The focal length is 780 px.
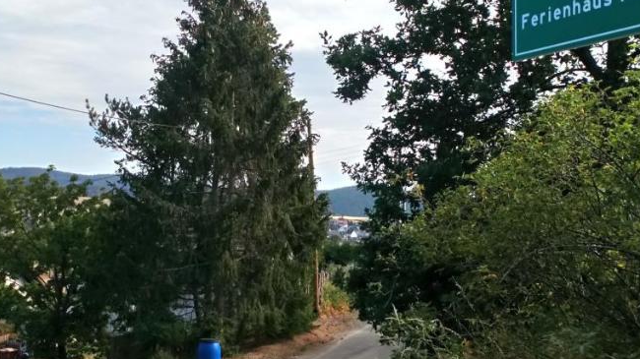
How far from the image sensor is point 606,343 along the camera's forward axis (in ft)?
14.2

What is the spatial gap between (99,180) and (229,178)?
441cm

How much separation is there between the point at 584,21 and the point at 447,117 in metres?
9.33

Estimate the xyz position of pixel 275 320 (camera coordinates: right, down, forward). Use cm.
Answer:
(-142, 443, 2451)

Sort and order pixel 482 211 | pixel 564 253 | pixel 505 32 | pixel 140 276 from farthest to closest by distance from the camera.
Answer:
pixel 140 276 > pixel 505 32 > pixel 482 211 > pixel 564 253

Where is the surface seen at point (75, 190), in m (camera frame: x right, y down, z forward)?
(-7.63, 0.34, 24.11)

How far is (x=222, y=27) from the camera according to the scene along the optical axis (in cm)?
2337

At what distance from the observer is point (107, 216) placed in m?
23.3

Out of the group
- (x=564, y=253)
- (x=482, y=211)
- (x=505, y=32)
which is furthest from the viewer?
(x=505, y=32)

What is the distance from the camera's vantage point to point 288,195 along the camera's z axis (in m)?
24.5

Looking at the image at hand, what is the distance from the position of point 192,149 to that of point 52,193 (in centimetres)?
482

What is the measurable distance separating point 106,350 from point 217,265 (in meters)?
4.21

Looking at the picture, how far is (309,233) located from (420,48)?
13.9 m

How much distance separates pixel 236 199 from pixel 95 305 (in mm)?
5271

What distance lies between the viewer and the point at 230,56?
23.4m

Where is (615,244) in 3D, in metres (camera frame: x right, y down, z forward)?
(1.74, 0.38, 4.62)

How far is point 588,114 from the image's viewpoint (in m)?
5.74

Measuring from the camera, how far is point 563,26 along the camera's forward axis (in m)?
2.73

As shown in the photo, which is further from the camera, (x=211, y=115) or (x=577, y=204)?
(x=211, y=115)

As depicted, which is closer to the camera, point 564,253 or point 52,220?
point 564,253

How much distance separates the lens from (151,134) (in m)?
22.6

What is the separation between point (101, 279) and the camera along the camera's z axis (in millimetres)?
22603
